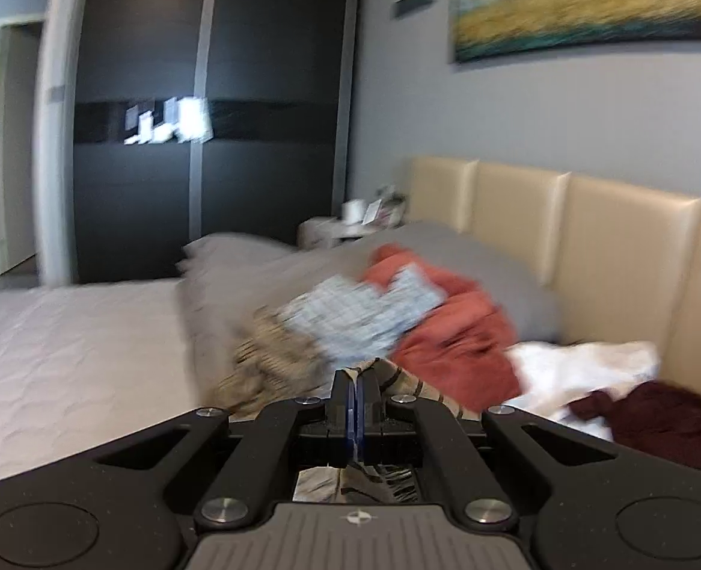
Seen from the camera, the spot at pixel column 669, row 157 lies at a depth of 972 millimetres.
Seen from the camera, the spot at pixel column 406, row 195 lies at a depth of 2183 millimetres.
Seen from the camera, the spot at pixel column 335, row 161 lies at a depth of 2772 millimetres.
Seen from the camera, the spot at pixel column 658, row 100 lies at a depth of 969 millimetres.
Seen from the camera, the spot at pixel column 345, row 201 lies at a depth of 2870 millimetres.
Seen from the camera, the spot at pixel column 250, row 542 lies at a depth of 54 millimetres.
